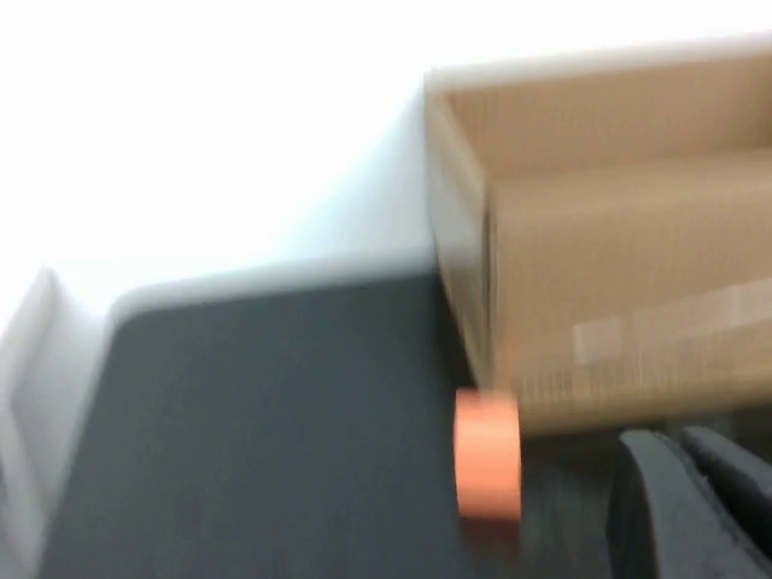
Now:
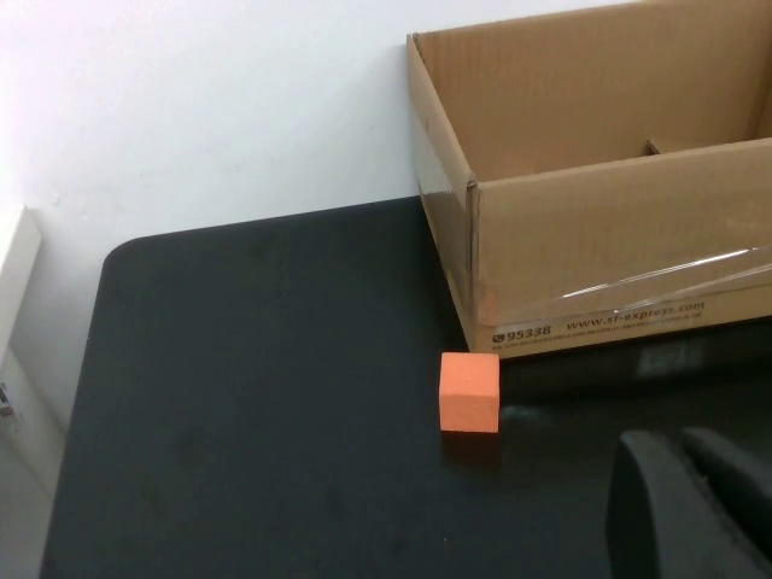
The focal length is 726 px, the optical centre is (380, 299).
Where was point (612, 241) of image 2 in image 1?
[637, 278]
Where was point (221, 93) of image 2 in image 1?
[242, 151]
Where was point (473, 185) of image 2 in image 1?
[491, 209]
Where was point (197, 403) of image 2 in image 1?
[195, 451]
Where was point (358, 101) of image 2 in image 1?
[377, 164]
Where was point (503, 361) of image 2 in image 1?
[523, 418]
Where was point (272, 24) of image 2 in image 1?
[295, 84]
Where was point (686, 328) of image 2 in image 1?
[719, 385]
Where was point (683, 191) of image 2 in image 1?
[710, 224]
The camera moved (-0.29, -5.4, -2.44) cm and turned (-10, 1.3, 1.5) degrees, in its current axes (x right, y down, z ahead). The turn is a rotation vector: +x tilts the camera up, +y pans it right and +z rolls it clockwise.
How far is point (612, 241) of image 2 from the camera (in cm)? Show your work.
Match in image 1: (637, 278)
Lens distortion: small
Without the rotation = (637, 278) rotated by (10, -1.3, -1.5) degrees = (622, 143)
Disparity in y = 143 - 241 = -98 px
Pixels from centre = 143 - 299 = -156 px
Depth = (focal length · move down - pixels from centre · move ahead) / disparity = (726 · (-5.4) - (-156) · (-2.44)) / (-98) = (-3920.4 - 380.64) / (-98) = -4301.04 / (-98) = 43.9 cm
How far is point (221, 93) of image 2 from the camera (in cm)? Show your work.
Match in image 1: (242, 151)
Lens distortion: small
Without the rotation = (242, 151) rotated by (10, -1.3, -1.5) degrees = (211, 16)
Disparity in y = 16 - 93 = -77 px
Pixels from centre = 16 - 299 = -283 px
Depth = (focal length · move down - pixels from centre · move ahead) / disparity = (726 · (-5.4) - (-283) · (-2.44)) / (-77) = (-3920.4 - 690.52) / (-77) = -4610.92 / (-77) = 59.9 cm
